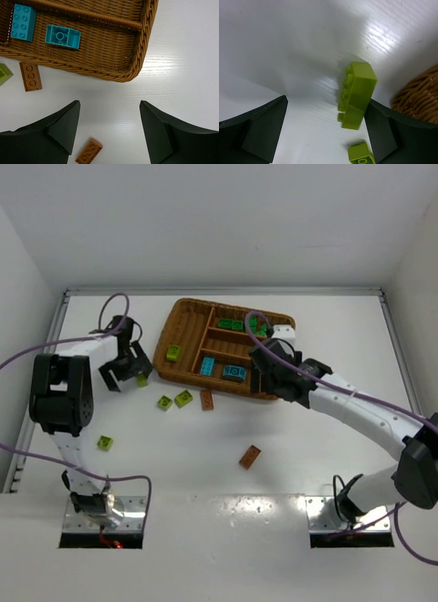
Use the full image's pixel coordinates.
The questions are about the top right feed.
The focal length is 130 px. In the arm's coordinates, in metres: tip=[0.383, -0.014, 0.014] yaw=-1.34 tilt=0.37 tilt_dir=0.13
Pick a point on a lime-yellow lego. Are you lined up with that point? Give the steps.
Lime-yellow lego: at (357, 95)
Going straight down, the gripper lands at: (323, 96)
Gap right in the image ≈ 0.030 m
Gap up in the image ≈ 0.022 m
Image right, in the arm's axes = (cos(yaw), sin(yaw)) = (cos(-1.34), sin(-1.34)) = (0.229, -0.973)
Image up, in the arm's axes = (-sin(yaw), cos(yaw)) = (0.973, 0.229)
Move = gap right × image right + gap up × image up = 0.030 × (0.229, -0.973) + 0.022 × (0.973, 0.229) = (0.028, -0.024) m
Goal = tip + move = (0.383, -0.014) + (0.028, -0.024) = (0.411, -0.038) m
Length of the move = √(0.028² + (-0.024)²) = 0.037 m
Lined up (within 0.02 m)? 0.037 ≥ 0.02, so no
